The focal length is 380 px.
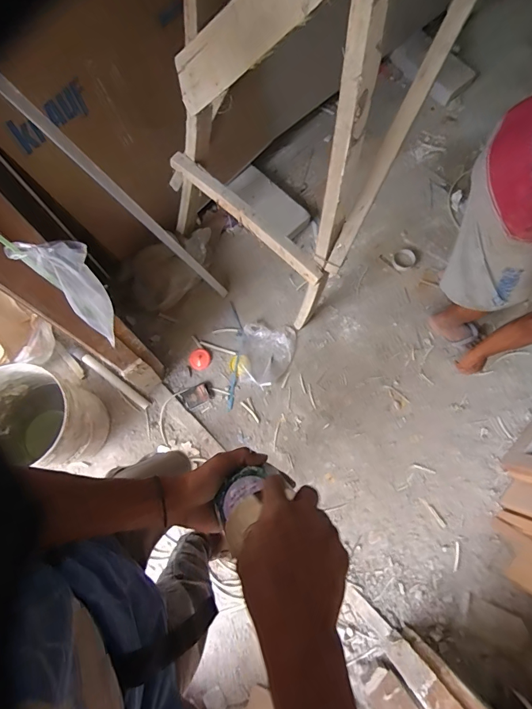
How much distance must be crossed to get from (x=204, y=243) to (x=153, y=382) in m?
0.582

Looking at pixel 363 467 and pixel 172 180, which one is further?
pixel 363 467

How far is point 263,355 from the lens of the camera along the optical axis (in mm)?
1501

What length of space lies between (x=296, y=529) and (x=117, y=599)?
1.025 ft

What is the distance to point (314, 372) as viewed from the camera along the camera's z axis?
1.493 metres

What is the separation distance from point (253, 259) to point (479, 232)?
2.938 feet

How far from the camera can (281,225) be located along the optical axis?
62.69 inches

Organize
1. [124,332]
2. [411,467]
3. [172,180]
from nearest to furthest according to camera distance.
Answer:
[124,332] < [172,180] < [411,467]

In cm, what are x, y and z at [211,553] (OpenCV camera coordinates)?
(-18.1, 65.5, 125.5)

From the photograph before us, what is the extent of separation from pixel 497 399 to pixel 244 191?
4.362 feet

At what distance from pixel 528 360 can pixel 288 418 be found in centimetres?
97.6

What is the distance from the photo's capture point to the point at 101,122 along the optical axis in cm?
103.2

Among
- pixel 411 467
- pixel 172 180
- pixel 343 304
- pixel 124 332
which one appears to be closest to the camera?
pixel 124 332

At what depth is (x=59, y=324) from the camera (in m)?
0.790

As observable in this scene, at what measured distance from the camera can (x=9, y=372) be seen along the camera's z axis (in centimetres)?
114.3

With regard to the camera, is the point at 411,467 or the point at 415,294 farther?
the point at 415,294

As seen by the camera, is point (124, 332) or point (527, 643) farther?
point (527, 643)

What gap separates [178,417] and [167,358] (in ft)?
0.773

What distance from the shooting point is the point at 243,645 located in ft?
4.162

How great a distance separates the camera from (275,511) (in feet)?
1.043

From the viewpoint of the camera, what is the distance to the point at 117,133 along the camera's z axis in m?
1.053

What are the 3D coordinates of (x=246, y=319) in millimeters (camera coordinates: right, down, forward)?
(-83, -145, 1589)

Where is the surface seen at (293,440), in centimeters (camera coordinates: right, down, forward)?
(10.4, 32.1, 142.4)
